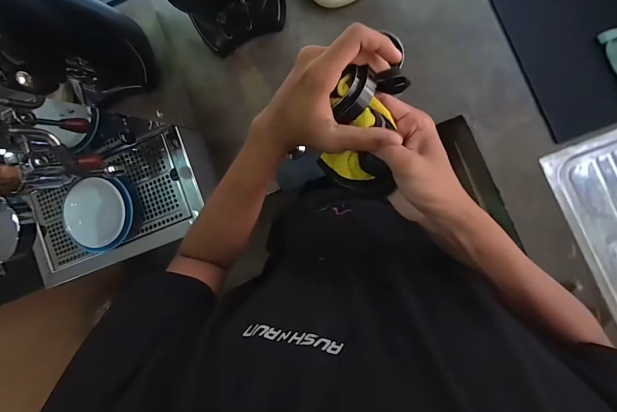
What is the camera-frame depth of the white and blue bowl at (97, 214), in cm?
59.8
